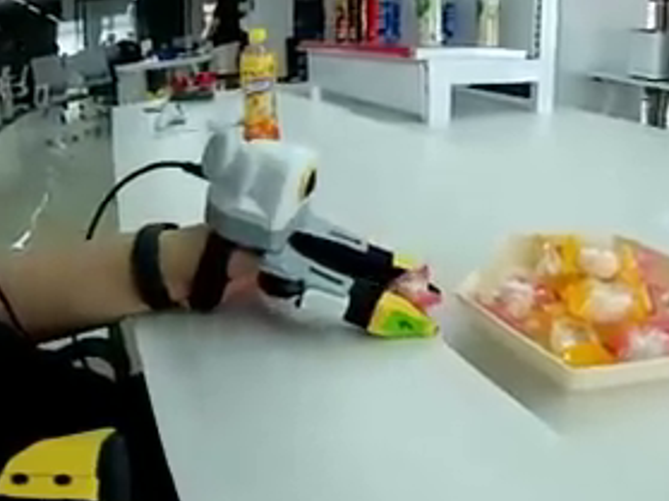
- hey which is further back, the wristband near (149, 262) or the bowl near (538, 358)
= wristband
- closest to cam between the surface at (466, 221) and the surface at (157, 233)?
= surface at (157, 233)
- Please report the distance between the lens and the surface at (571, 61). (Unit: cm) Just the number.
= 257.1
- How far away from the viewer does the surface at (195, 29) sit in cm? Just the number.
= 614.9
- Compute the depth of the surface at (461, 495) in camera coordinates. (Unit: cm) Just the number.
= 22.9
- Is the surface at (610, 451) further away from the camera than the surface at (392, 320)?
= No
